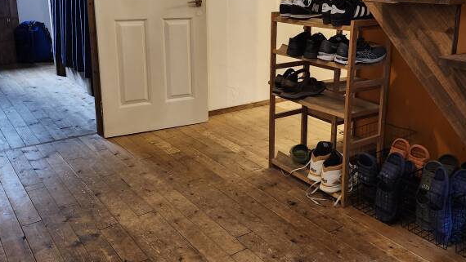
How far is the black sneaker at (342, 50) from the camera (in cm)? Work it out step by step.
Edges: (344, 36), (340, 63)
Actual size across the view ≈ 13.0 cm
Size in pixels = sqrt((344 - 340)^2 + (63 - 36)^2) = 27 px
Focal length ≈ 450 px
Depth = focal length * actual size / size in pixels = 450 * 13.0 / 27 = 216.7 cm
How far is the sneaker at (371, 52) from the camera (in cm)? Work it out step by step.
Edges: (356, 51), (387, 51)
Actual size across the view ≈ 14.6 cm
Size in pixels = 387 - 356 = 31 px
Depth = focal length * actual size / size in pixels = 450 * 14.6 / 31 = 211.9 cm
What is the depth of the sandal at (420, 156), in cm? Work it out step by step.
Edges: (410, 145), (426, 162)
Actual size across the view ≈ 11.9 cm
Size in pixels = sqrt((426 - 410)^2 + (162 - 145)^2) = 23 px
Depth = focal length * actual size / size in pixels = 450 * 11.9 / 23 = 232.8 cm
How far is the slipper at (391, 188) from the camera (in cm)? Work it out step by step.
Edges: (394, 152), (385, 223)
Actual size across the view ≈ 31.6 cm
Size in pixels = sqrt((394 - 385)^2 + (223 - 152)^2) = 72 px
Depth = focal length * actual size / size in pixels = 450 * 31.6 / 72 = 197.5 cm
